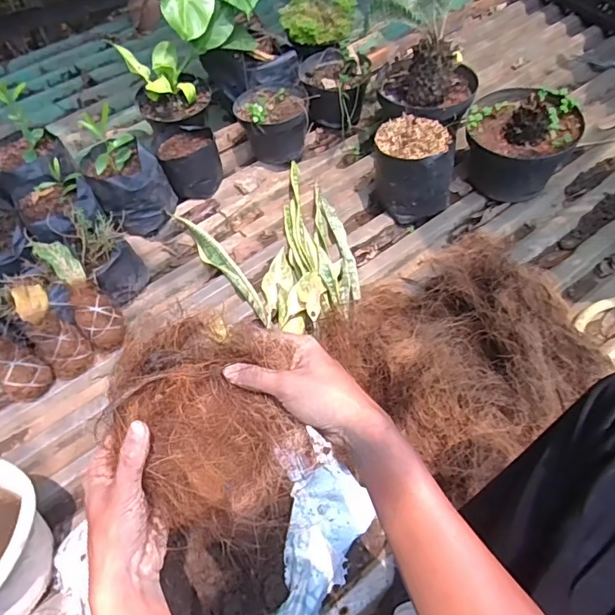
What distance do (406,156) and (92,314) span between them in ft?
2.19

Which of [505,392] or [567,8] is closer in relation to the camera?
[505,392]

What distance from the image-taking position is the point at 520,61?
1.35 metres

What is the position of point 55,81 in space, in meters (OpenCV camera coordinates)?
(-0.737, -0.662, 1.399)

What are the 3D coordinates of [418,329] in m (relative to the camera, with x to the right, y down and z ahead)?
(0.169, 0.034, 0.737)

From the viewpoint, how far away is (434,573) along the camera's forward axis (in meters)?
0.37

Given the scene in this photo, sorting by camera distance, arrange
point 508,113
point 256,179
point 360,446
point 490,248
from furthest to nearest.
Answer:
point 256,179 > point 508,113 > point 490,248 > point 360,446

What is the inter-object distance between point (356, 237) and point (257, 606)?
690 millimetres

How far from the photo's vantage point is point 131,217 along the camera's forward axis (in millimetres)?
1019

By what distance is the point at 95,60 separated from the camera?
1.45 m

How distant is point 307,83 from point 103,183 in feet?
1.76

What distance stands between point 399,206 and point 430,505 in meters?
0.72

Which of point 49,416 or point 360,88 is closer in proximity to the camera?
point 49,416

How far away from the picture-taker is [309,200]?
105.0 centimetres

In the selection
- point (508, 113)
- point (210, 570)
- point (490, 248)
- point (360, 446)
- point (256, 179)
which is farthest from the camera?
point (256, 179)

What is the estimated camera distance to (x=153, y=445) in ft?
1.31

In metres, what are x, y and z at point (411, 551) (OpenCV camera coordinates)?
(0.081, 0.191, 0.378)

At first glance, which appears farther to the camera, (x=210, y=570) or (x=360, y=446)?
(x=210, y=570)

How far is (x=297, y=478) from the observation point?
68.8 cm

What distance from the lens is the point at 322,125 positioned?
3.895ft

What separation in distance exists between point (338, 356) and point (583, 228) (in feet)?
2.04

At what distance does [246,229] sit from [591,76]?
39.51 inches

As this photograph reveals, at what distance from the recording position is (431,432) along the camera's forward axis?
680 mm
